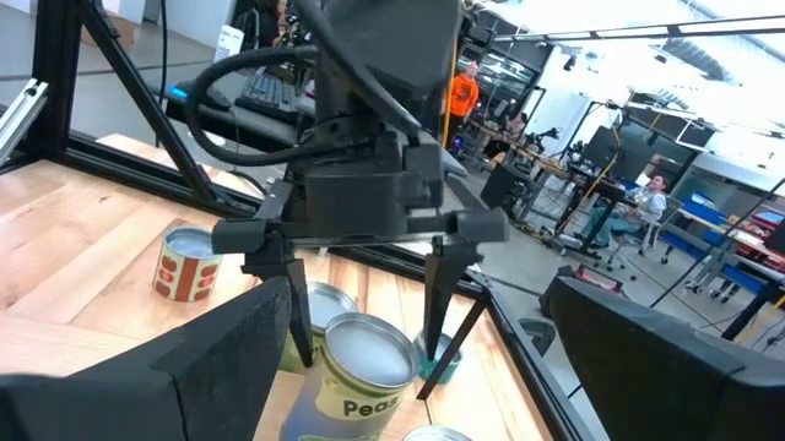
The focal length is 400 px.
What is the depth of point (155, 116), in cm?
54.8
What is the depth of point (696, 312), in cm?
384.5
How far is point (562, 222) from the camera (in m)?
4.448
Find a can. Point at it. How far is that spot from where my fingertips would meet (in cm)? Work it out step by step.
Where the fingertips would meet: pixel (428, 290), depth ≈ 10.9 cm
Can: pixel (361, 375), depth ≈ 24.1 cm
Ahead = object depth - fingertip depth = 24.1 - 10.9 = 13.2 cm
Right of the fingertips ≈ -2.8 cm
Down from the fingertips ≈ 7.4 cm
Distance = √(ahead² + right² + down²) = √(13.2² + (-2.8)² + 7.4²) = 15.4 cm
